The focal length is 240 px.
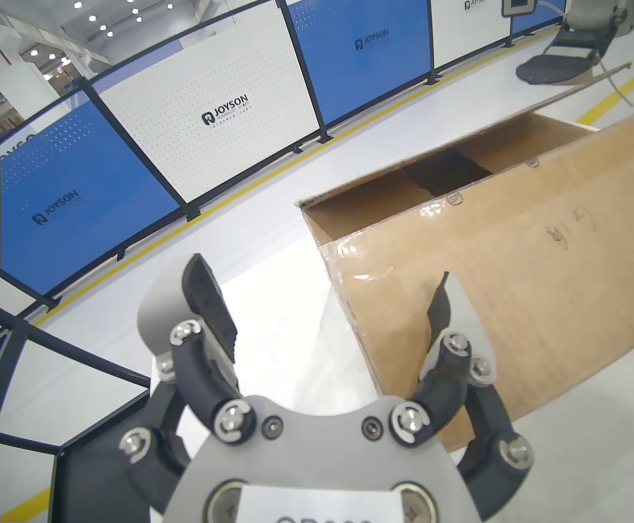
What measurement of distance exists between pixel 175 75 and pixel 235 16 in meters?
0.591

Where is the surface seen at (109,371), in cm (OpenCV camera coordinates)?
(-48.0, 24.6, 50.1)

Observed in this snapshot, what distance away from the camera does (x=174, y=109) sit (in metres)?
1.684

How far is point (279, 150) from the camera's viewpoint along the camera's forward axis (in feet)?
7.372

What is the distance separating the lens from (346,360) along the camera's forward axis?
311 millimetres

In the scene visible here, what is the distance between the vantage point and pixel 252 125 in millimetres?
2007

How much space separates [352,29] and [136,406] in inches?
112.19

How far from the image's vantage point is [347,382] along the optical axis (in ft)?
0.960

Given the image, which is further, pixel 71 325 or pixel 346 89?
pixel 346 89

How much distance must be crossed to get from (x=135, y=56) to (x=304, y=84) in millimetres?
1243

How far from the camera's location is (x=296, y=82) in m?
1.978

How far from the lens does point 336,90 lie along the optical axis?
7.173ft

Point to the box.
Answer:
(496, 278)

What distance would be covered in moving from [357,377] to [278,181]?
203.5cm

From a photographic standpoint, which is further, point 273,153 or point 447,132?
point 273,153

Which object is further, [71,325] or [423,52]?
[423,52]

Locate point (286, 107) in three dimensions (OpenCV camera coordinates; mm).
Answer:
(-323, -1371, 2059)

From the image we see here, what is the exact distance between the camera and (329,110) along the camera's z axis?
2266mm
